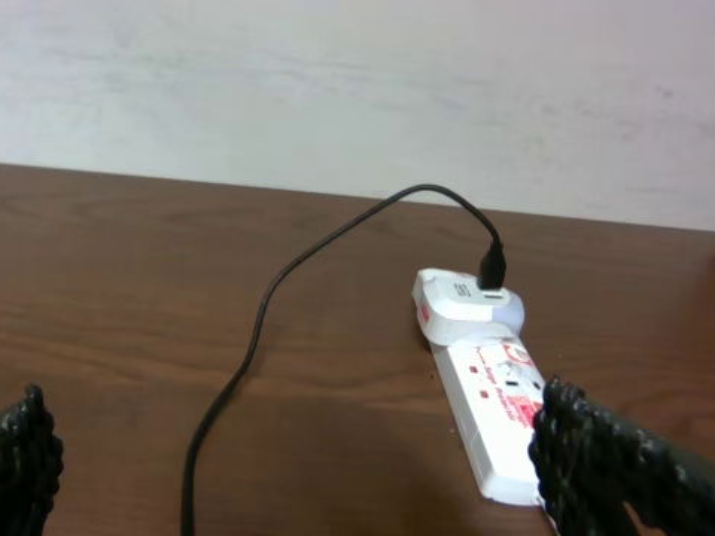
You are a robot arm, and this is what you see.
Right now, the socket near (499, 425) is 23 centimetres from the gripper tips.
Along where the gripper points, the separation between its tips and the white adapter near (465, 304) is 22 centimetres.
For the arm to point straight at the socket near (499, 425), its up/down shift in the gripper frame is 13 centimetres down.
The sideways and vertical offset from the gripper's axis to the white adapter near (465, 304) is 12 centimetres to the right and 9 centimetres down.
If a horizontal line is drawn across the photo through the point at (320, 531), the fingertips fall above it.
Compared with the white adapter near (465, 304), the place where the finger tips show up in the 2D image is lower.
